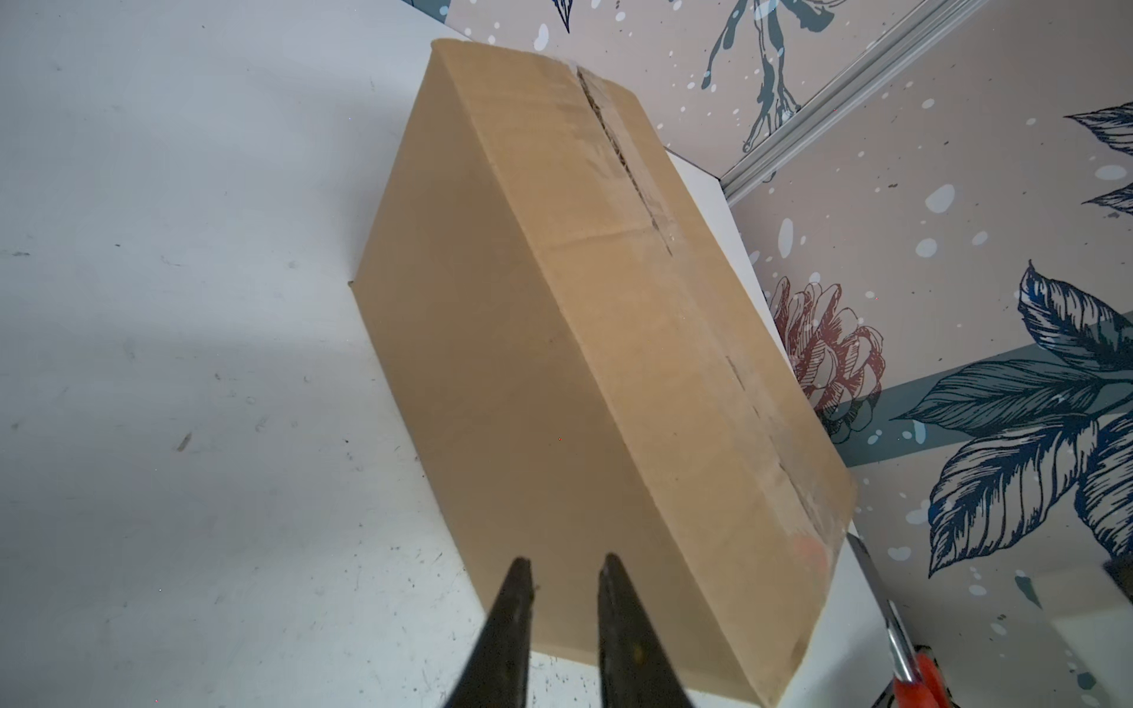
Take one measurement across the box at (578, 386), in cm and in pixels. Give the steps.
Physical size ≈ 20.5 cm
Edge pixels: (424, 471), (746, 295)
Apparent size = sqrt((746 - 424)^2 + (471 - 295)^2) = 367 px
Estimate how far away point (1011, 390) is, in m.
0.471
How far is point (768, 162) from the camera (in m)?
0.732
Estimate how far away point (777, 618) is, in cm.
13.9
